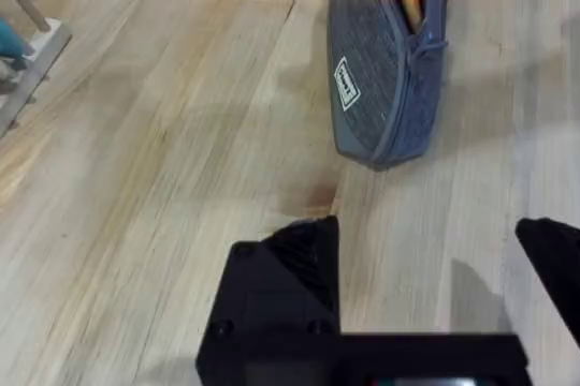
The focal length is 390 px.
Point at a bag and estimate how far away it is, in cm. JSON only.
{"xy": [375, 91], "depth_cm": 27.4}
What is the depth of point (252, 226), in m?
0.293
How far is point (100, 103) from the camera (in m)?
0.323
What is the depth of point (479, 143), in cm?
34.2
